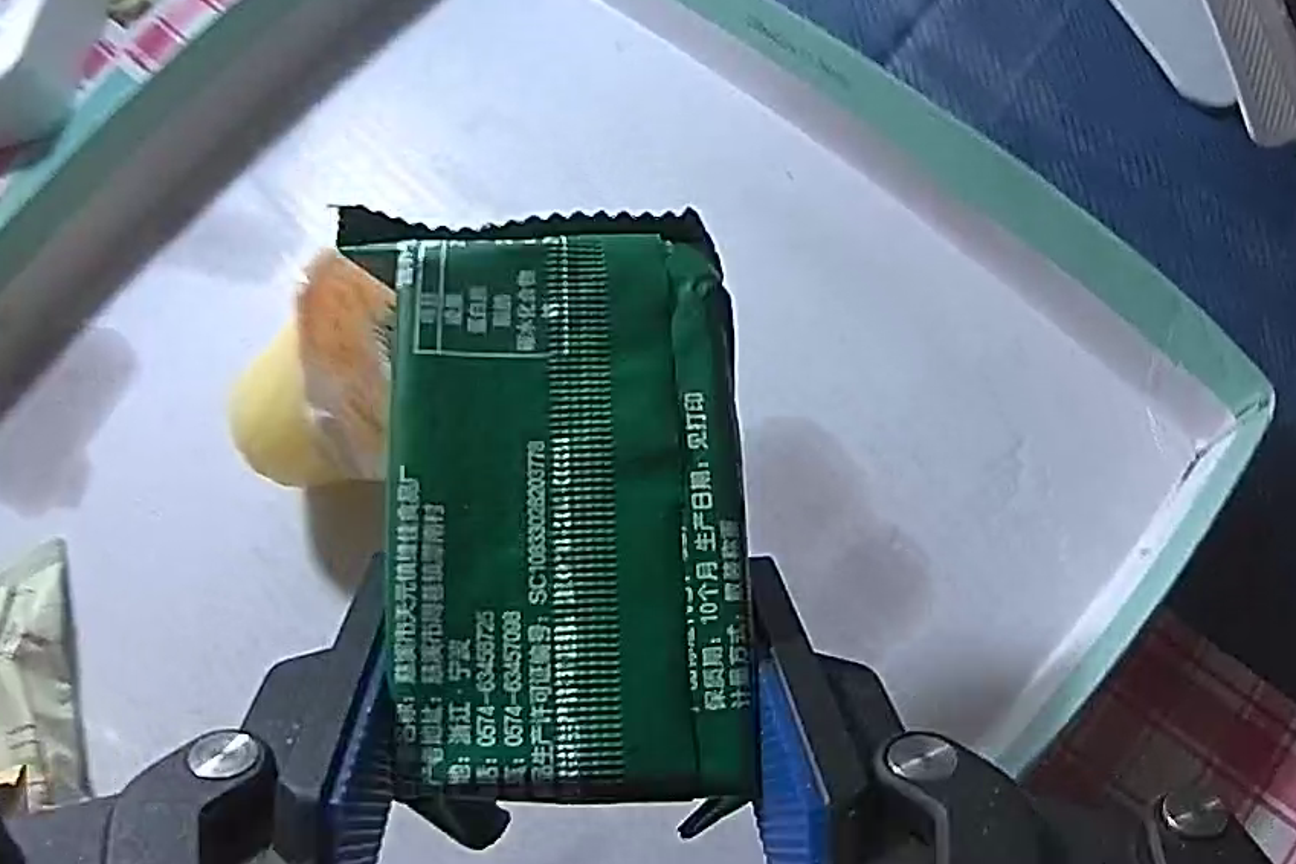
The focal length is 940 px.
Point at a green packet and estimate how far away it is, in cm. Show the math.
Position in the image: (564, 521)
Edge pixels: (387, 512), (739, 489)
Size in pixels = sqrt((739 - 387)^2 + (512 - 489)^2) = 353 px
Physical size: about 3.7 cm
Distance = focal length * physical size / size in pixels = 940 * 3.7 / 353 = 9.9 cm
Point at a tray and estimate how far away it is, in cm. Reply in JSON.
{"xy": [997, 431], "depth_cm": 16.0}
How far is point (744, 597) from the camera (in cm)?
9.4
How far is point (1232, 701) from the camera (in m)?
0.129
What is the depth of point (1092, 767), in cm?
13.4
